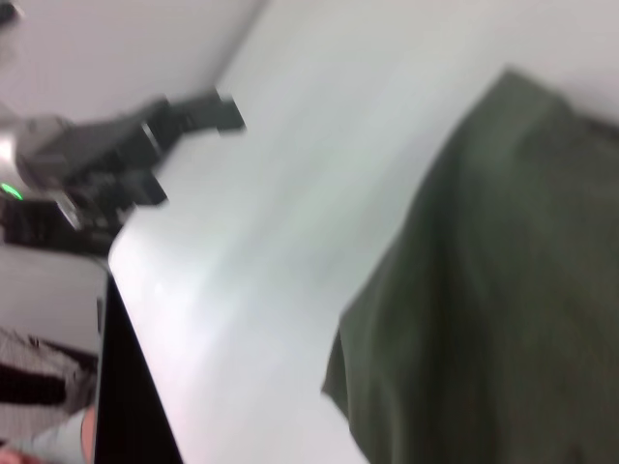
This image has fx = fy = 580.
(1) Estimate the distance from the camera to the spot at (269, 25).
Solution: 721 mm.
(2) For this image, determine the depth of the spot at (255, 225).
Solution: 566 mm.
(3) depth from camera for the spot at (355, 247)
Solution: 454 mm.
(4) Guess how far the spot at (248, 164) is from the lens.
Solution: 624 mm.
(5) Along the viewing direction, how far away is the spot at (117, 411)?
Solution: 635 mm.
